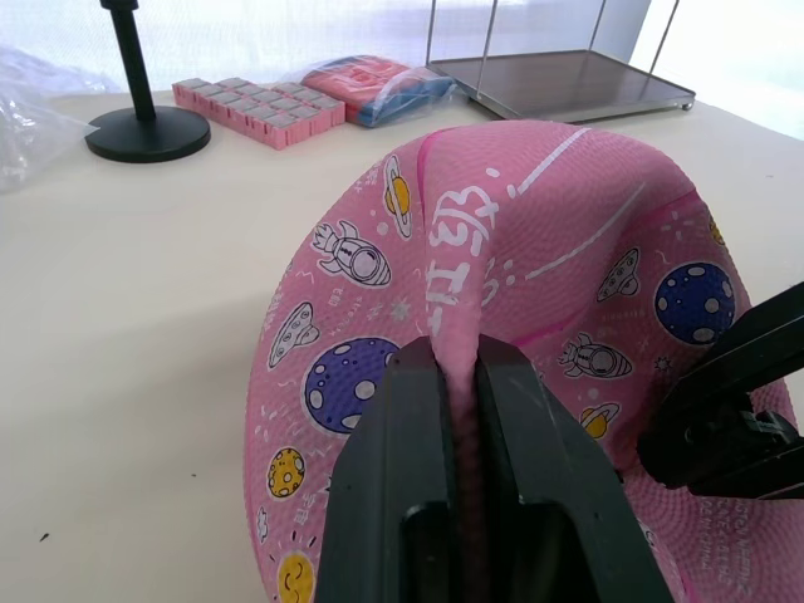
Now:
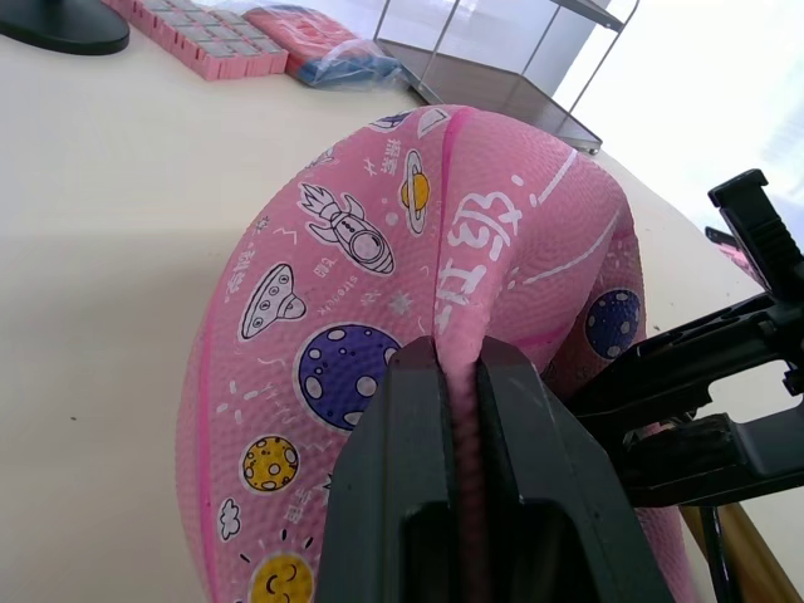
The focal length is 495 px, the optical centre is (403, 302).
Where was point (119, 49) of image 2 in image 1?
[204, 145]
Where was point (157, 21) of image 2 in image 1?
[230, 112]
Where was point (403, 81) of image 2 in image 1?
[461, 94]
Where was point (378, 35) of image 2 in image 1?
[430, 59]
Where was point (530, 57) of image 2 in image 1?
[595, 27]
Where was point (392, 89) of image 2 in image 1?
[452, 106]
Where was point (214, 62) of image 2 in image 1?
[280, 132]
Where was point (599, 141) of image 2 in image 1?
[692, 93]
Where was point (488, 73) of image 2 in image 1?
[551, 59]
